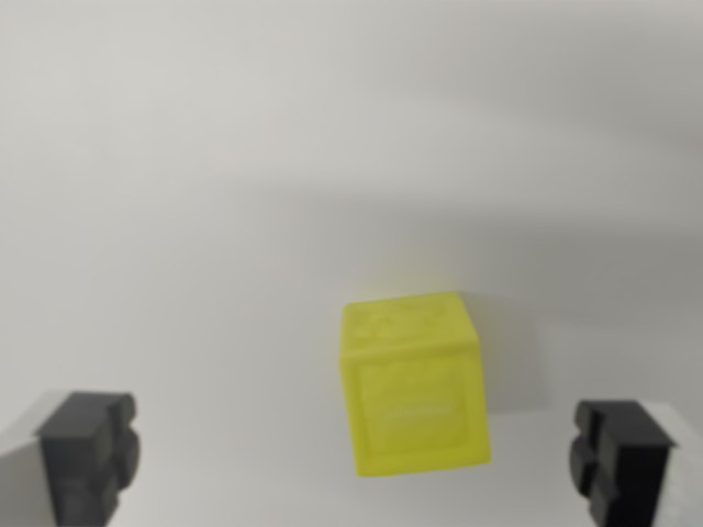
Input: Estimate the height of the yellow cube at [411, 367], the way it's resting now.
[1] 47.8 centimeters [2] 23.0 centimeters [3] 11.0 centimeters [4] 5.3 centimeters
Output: 4
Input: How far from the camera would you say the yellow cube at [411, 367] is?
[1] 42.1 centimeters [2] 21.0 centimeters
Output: 2
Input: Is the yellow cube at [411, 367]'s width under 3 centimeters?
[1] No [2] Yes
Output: 1
